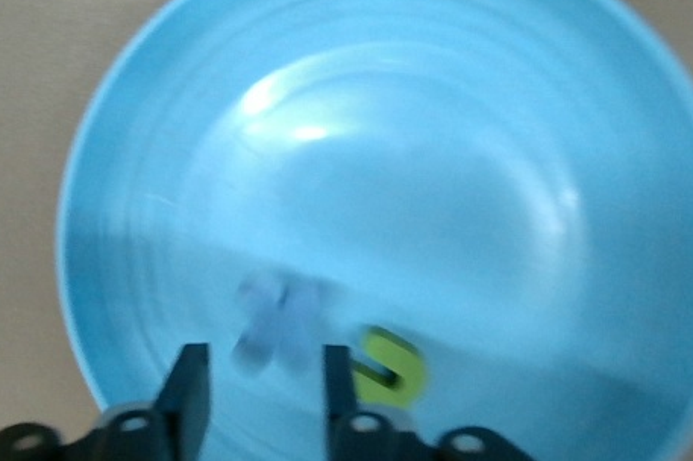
Question: If the yellow-green letter seen at <387, 364> should be pushed away from the pale blurred letter seen at <278, 320>, do the fingers go on its left or right side in the camera image?
Answer: Left

Question: As the camera sees it, on which side, left or right, is the pale blurred letter seen at <278, 320> free to be touched without a sideways swipe also catching the yellow-green letter seen at <387, 364>?
Answer: Left

